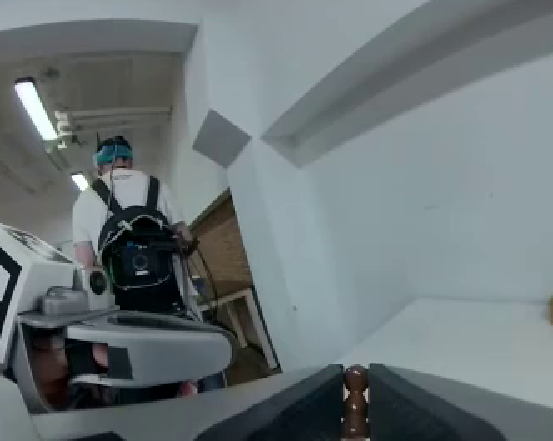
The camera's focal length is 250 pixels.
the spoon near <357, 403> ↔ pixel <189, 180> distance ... 293.2 centimeters.
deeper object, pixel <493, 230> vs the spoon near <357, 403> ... Pixel <493, 230>.
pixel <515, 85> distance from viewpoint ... 36.9 centimeters.
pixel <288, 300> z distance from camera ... 110.0 centimeters.
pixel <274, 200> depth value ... 112.5 centimeters.
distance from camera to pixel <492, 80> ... 41.6 centimeters.
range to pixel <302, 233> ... 114.2 centimeters.
